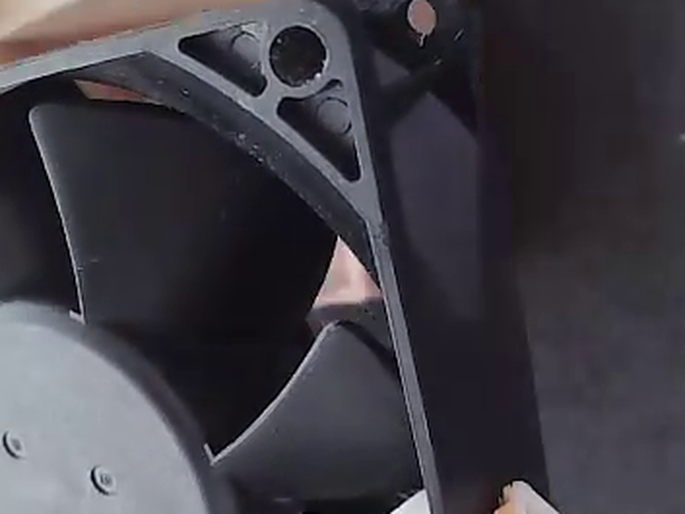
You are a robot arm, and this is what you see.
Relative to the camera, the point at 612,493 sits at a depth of 366 mm.
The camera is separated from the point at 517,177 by 378 mm.
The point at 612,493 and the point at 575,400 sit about 36 mm from each other.
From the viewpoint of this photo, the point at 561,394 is 375 mm away.
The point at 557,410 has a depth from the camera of 376 mm.
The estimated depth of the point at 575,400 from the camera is 372 mm.
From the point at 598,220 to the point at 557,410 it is 70 mm.
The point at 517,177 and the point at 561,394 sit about 79 mm from each other.
